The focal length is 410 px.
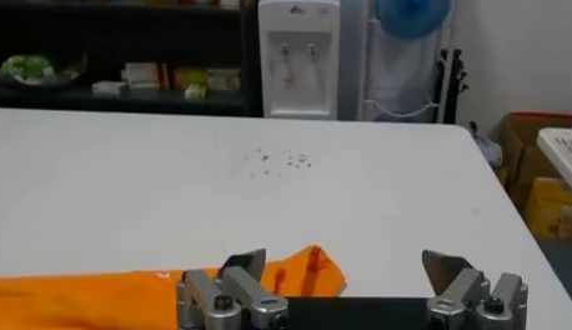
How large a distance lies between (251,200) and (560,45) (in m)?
1.88

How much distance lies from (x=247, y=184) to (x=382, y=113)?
1.36 meters

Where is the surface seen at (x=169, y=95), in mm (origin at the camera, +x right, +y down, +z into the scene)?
(-512, -308, 1868)

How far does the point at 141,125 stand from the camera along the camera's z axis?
29.26 inches

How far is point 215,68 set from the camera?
1.93 m

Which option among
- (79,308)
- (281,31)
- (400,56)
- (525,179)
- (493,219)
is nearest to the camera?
(79,308)

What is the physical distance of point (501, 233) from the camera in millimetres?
447

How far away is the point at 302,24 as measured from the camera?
1.49 meters

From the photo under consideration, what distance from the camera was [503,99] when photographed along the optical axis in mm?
1894

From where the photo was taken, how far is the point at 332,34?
150.3 centimetres

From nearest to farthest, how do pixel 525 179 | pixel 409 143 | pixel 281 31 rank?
pixel 409 143
pixel 281 31
pixel 525 179

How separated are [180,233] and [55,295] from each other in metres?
0.13

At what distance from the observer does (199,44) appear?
1951mm

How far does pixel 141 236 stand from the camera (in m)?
0.47

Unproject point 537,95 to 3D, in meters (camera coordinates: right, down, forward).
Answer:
(1.222, -0.336, 1.865)

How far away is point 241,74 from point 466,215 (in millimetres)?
1510

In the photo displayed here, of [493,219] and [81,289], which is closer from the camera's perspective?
[81,289]

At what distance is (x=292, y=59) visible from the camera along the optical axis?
62.16 inches

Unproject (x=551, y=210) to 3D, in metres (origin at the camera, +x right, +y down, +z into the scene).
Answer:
(1.056, 0.182, 1.527)

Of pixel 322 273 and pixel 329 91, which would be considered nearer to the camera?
pixel 322 273

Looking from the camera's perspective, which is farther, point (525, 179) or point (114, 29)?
point (114, 29)

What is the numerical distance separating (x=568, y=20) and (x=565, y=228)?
92.4cm

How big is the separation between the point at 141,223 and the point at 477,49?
178.6 cm
